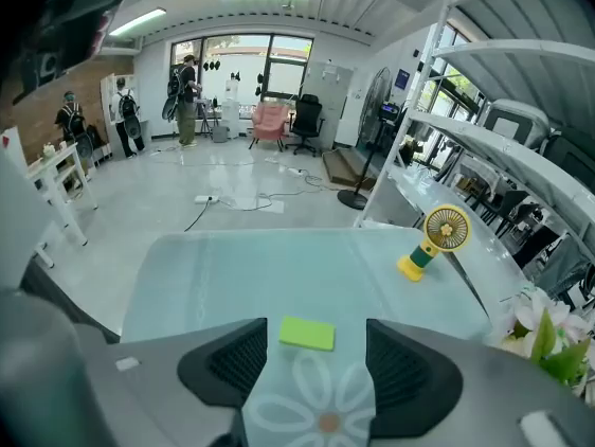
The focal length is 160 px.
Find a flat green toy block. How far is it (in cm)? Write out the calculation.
Location: (306, 334)
Opposite edges: (305, 348), (310, 320)
Apparent span = sqrt((310 - 305)**2 + (348 - 320)**2) = 28 px
Real span ~ 3.1 cm
Depth = focal length * real span / apparent span = 160 * 3.1 / 28 = 17.7 cm
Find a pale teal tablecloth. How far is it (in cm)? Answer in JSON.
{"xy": [246, 278], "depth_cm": 21.0}
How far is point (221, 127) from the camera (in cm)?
258.5
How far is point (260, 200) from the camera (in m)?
1.527
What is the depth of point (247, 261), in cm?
22.9
